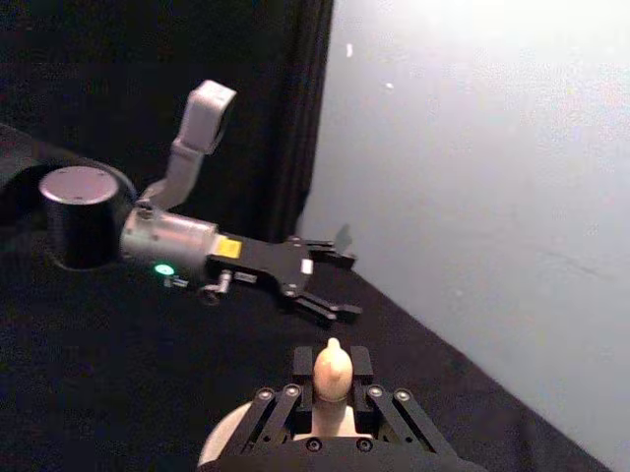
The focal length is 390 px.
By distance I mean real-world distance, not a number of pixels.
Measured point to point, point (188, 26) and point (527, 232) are 79.2 cm apart.
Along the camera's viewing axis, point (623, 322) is 38.2 cm out.
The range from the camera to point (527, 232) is 47.8 cm.
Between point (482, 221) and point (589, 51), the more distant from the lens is point (482, 221).
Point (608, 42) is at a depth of 40.5 cm.
